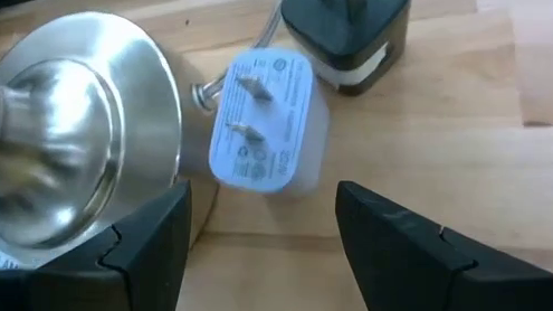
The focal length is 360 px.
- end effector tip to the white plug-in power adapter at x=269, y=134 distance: 0.02 metres
